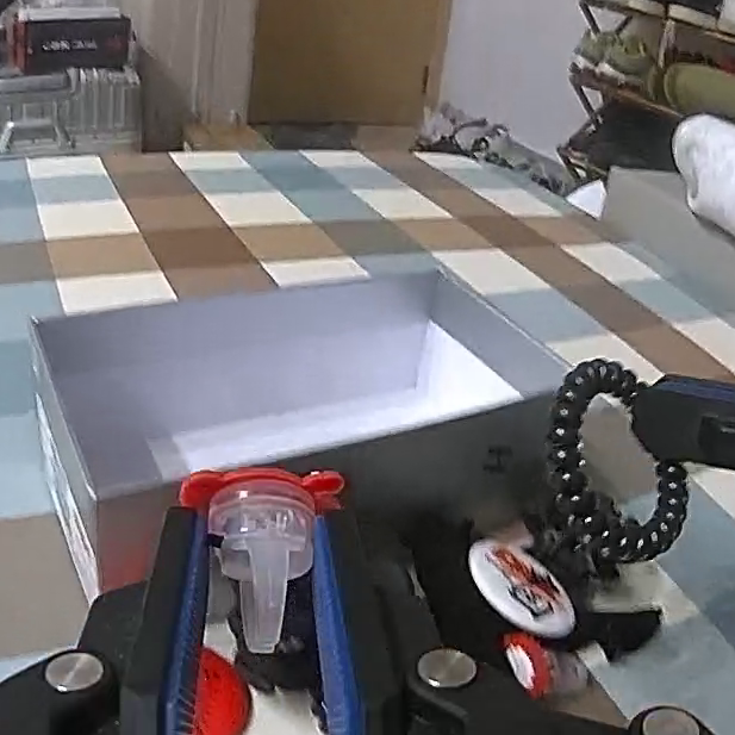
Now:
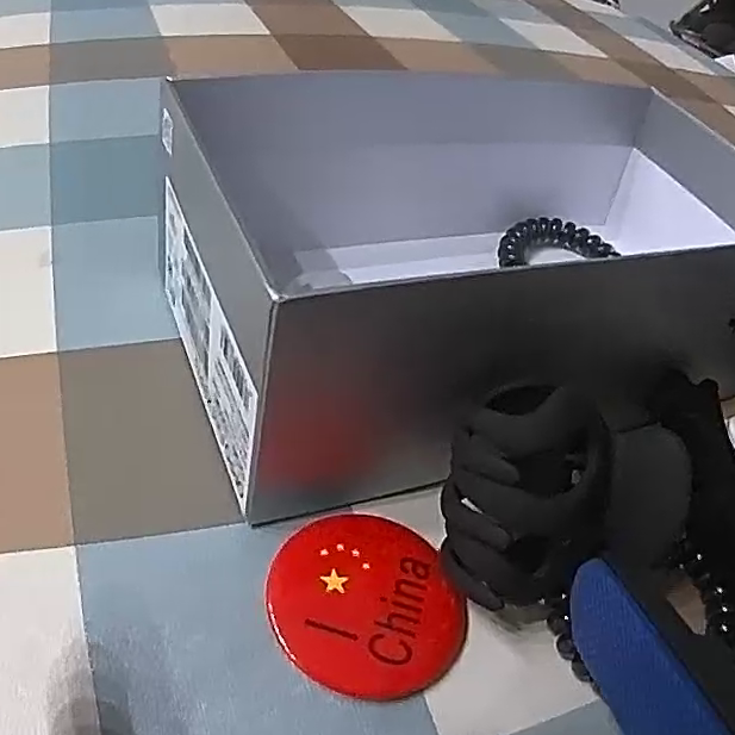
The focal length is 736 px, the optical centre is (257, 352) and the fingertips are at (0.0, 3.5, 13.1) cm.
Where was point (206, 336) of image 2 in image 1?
[68, 514]
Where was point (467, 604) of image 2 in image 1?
[252, 696]
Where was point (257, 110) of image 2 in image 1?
[103, 335]
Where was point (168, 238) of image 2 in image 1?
[41, 434]
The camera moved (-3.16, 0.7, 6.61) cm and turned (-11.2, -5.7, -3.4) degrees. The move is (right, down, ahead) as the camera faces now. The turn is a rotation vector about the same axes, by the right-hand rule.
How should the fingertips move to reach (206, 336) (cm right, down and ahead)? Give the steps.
In image 1: (68, 514)
Lens distortion: too large to triangulate
Estimated depth ~ 17.2 cm
Right of the camera = (x - centre x) * depth / focal length = (206 - 257) * 17.2 / 736 = -1.2 cm
Down from the camera = (y - centre y) * depth / focal length = (336 - 352) * 17.2 / 736 = -0.4 cm
From the fingertips = (right, down, depth) - fingertips = (-1.2, -0.4, 17.2) - (0.0, 3.5, 13.1) = (-1.2, -3.9, 4.1) cm
Between the fingers? no
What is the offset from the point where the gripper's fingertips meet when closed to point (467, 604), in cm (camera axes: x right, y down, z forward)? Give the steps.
In image 1: (252, 696)
Lens distortion: too large to triangulate
Estimated depth ~ 15.1 cm
Right of the camera ~ 4.6 cm
Down from the camera ~ 5.6 cm
From the fingertips = (right, down, depth) - fingertips = (4.6, 5.6, 15.1) - (0.0, 3.5, 13.1) = (4.6, 2.1, 2.0) cm
Between the fingers? no
